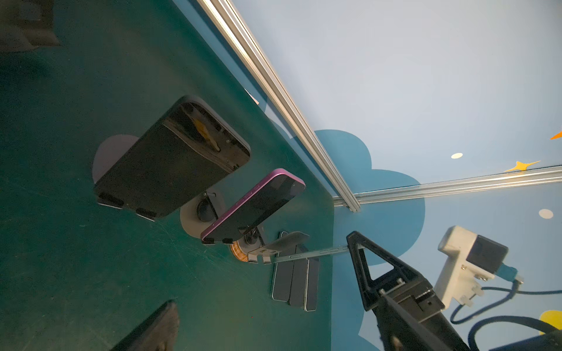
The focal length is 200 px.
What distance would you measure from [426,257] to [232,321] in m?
0.65

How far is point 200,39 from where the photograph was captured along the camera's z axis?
0.35 m

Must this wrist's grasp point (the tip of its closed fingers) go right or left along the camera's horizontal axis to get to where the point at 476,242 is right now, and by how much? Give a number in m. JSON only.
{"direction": "right", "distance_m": 0.207}

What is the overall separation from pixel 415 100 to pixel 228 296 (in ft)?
1.72

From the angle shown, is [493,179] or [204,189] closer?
[204,189]

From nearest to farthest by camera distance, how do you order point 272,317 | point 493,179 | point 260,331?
point 260,331 → point 272,317 → point 493,179

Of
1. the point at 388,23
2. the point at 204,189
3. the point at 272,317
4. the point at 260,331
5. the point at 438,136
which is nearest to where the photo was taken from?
the point at 204,189

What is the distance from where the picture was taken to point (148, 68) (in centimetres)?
27.2

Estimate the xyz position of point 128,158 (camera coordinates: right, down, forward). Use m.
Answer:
(-0.120, -0.027, 0.159)

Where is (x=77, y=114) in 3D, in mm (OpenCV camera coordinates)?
(-210, -79, 206)

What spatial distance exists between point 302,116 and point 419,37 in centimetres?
23.1

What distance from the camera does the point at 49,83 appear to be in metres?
0.19

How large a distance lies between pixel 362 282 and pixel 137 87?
36.0 cm

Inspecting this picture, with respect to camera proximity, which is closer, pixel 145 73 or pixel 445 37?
pixel 145 73

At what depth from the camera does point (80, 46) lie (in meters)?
0.21

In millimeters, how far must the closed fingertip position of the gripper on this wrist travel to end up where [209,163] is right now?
126

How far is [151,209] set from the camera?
21.4cm

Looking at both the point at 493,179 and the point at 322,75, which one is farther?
the point at 493,179

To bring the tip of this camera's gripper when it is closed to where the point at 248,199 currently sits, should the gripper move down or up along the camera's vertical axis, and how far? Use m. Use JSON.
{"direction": "up", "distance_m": 0.045}

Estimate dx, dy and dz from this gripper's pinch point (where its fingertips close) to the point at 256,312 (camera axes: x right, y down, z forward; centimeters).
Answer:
(-3.9, 16.7, 29.5)

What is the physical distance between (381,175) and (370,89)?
34.4 centimetres

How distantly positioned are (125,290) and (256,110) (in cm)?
39.9

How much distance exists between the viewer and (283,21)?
329 millimetres

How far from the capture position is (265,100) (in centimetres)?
46.6

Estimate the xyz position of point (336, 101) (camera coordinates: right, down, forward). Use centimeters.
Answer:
(13.7, -19.8, 44.8)

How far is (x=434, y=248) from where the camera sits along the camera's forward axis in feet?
2.11

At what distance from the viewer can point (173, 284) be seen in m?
0.27
